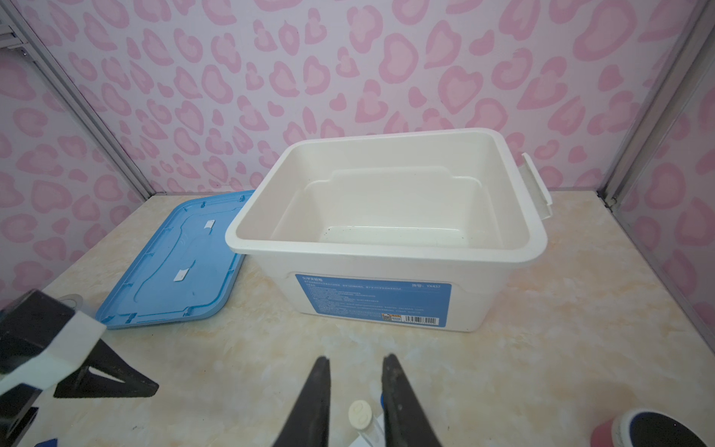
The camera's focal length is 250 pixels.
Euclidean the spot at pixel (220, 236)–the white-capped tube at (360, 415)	20.1 inches
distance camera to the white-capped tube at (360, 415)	6.2 inches
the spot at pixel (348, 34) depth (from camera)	17.5 inches
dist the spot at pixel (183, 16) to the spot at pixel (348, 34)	12.7 inches
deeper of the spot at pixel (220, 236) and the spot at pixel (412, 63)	The spot at pixel (220, 236)
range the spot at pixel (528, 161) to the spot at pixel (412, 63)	10.6 inches
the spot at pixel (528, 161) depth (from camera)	11.8 inches
